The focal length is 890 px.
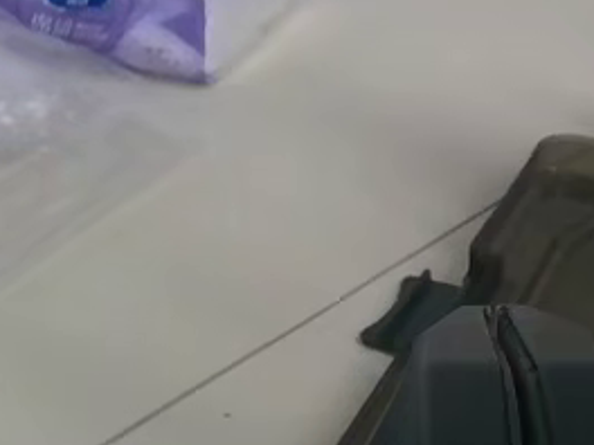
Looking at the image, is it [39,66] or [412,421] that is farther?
[39,66]

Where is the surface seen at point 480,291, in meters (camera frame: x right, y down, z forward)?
(0.056, 0.021, 0.264)

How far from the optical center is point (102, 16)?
0.383 meters

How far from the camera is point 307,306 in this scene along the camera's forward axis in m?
0.267

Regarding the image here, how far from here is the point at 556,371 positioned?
7.2 cm

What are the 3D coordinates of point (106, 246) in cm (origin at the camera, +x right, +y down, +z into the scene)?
(-6.0, 0.8, 29.5)

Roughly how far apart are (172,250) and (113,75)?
121 millimetres

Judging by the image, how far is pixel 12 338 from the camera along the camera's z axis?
26.2 centimetres

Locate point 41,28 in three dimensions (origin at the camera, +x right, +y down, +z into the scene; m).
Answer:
(-0.106, -0.081, 0.392)

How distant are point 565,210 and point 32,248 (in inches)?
6.81

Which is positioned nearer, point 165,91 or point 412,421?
point 412,421

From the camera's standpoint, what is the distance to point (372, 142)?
342mm

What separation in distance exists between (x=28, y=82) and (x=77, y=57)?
0.044 metres

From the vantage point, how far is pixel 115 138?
0.346 meters

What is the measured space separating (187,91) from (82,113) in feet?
0.154

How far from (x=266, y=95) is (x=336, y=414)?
176 millimetres

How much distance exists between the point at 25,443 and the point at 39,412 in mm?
11

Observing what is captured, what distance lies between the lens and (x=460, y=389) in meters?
0.071

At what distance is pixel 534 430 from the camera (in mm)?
66

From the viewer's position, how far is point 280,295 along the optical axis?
0.273 meters
